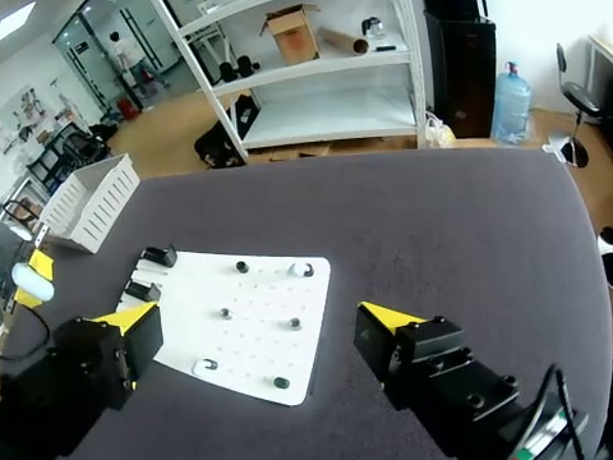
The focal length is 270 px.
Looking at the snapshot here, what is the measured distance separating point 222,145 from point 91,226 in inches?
54.58

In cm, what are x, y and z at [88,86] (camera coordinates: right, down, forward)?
(-334.7, -226.4, 275.4)

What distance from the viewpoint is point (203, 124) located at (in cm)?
233.4

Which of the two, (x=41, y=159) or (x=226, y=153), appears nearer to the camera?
(x=226, y=153)

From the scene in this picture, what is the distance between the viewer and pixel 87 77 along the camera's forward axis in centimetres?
246.8

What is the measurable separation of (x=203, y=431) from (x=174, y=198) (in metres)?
0.398

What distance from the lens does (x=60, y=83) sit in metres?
2.293

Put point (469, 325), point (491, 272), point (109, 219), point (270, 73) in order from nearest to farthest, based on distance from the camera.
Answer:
1. point (469, 325)
2. point (491, 272)
3. point (109, 219)
4. point (270, 73)

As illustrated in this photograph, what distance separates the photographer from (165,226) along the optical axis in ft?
1.363

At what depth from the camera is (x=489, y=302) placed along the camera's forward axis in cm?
22.1

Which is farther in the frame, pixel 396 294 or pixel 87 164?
pixel 87 164

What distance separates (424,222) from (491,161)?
0.526 feet

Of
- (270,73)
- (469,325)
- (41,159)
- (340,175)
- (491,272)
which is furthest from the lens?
(41,159)

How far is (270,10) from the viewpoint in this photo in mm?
1228

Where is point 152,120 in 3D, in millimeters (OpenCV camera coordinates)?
(-2039, -1475, 2997)

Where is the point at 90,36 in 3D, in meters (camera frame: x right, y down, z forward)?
(-3.026, -2.827, 2.173)

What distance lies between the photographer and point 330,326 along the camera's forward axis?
257mm

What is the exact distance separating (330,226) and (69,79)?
4706 millimetres

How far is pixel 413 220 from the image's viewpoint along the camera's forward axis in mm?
304

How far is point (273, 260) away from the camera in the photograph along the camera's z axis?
1.035 ft

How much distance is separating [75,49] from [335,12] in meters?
3.805

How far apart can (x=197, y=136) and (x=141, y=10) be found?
2.304 m

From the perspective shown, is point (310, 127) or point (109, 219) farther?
point (310, 127)
